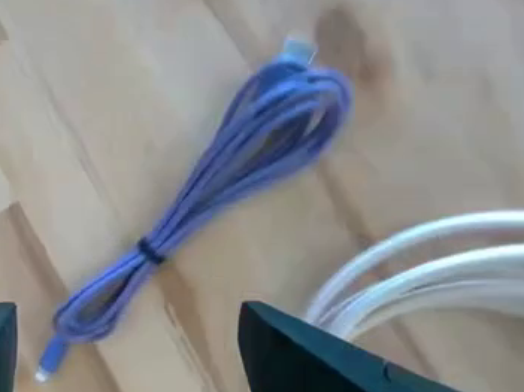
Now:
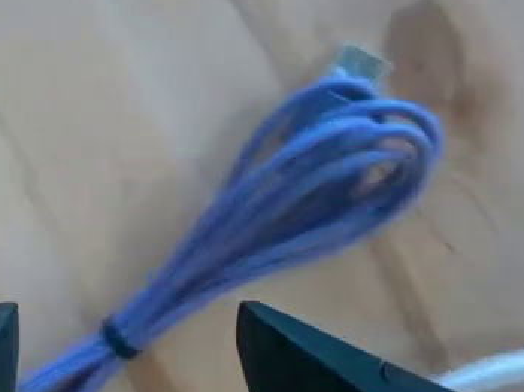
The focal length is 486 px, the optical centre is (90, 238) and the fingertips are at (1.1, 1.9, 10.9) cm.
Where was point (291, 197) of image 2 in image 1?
[263, 135]
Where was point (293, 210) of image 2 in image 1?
[264, 145]
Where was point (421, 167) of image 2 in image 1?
[342, 112]
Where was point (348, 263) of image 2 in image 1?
[304, 179]
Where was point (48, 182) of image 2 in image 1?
[93, 147]
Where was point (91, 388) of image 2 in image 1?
[130, 288]
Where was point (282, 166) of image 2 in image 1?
[253, 116]
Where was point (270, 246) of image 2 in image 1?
[251, 171]
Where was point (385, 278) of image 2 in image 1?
[329, 190]
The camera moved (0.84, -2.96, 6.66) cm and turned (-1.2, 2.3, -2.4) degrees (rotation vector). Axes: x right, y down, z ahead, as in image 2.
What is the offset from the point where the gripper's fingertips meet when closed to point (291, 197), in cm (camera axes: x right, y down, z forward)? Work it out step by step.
In image 1: (263, 135)
Lens distortion: small
Corrected for the turn = (263, 135) rotated by (1.2, -2.3, 2.4) degrees = (246, 133)
Disparity in y = 133 - 197 = -64 px
Pixels from centre = 133 - 238 = -105 px
Depth = (focal length × move down - pixels from centre × move ahead) / disparity = (486 × (-2.96) - (-105) × 6.66) / (-64) = (-1438.56 - (-699.3)) / (-64) = -739.26 / (-64) = 11.6 cm
Right of the camera = (x - centre x) × depth / focal length = (291 - 90) × 11.6 / 486 = 4.8 cm
Down from the camera = (y - centre y) × depth / focal length = (197 - 238) × 11.6 / 486 = -1.0 cm
Offset = (right, down, depth) - fingertips = (4.8, -1.0, 11.6) - (1.1, 1.9, 10.9) = (3.7, -2.9, 0.7) cm
If I closed now, would that point be between the fingertips? no
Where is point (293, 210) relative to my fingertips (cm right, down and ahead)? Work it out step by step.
In image 1: (264, 145)
Lens distortion: small
Corrected for the turn = (264, 145) rotated by (1.2, -2.3, 2.4) degrees = (247, 143)
Disparity in y = 143 - 210 = -67 px
Pixels from centre = 143 - 238 = -95 px
Depth = (focal length × move down - pixels from centre × move ahead) / disparity = (486 × (-2.96) - (-95) × 6.66) / (-67) = (-1438.56 - (-632.7)) / (-67) = -805.86 / (-67) = 12.0 cm
Right of the camera = (x - centre x) × depth / focal length = (293 - 90) × 12.0 / 486 = 5.0 cm
Down from the camera = (y - centre y) × depth / focal length = (210 - 238) × 12.0 / 486 = -0.7 cm
Offset = (right, down, depth) - fingertips = (5.0, -0.7, 12.0) - (1.1, 1.9, 10.9) = (3.9, -2.6, 1.1) cm
If I closed now, would that point be between the fingertips? no
